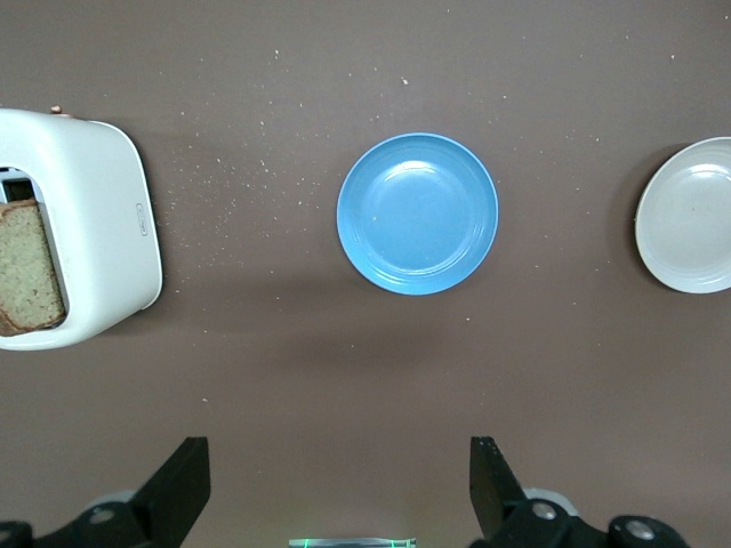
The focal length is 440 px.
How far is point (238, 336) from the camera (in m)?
0.598
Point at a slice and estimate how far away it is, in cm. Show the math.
Pixel: (31, 303)
Edges: (33, 199), (33, 330)
Size in pixels = 330 - 199 = 131 px
True size ≈ 11.7 cm
Distance from the camera = focal length × true size / size in pixels = 440 × 11.7 / 131 = 39.3 cm
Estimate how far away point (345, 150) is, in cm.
54.7
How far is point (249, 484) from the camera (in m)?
0.652
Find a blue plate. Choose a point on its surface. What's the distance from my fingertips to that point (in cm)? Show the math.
Where the fingertips would meet: pixel (341, 446), depth ≈ 16.4 cm
Blue plate: pixel (417, 204), depth ≈ 55.8 cm
Forward = object depth - fingertip depth = 55.8 - 16.4 = 39.4 cm
Right of the fingertips ≈ 7.1 cm
Down from the fingertips ≈ -15.5 cm
Total distance = √(forward² + right² + down²) = √(39.4² + 7.1² + (-15.5)²) = 42.9 cm
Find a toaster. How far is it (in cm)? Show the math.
Pixel: (80, 166)
Edges: (81, 120), (81, 340)
Size in pixels = 340 - 120 = 220 px
True size ≈ 22.5 cm
Distance from the camera = focal length × true size / size in pixels = 440 × 22.5 / 220 = 45.0 cm
